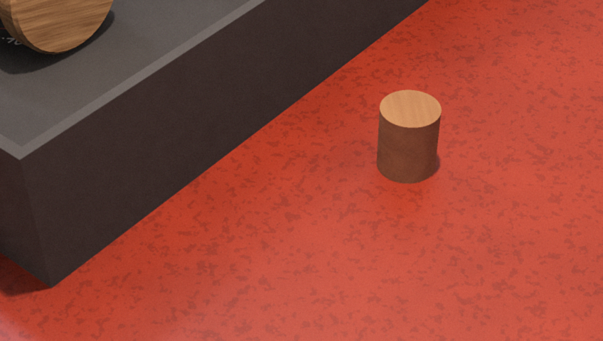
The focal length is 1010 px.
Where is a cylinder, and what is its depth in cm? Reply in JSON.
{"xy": [408, 136], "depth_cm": 47.6}
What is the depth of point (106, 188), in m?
0.446
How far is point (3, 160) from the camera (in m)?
0.406
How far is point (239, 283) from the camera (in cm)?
44.7
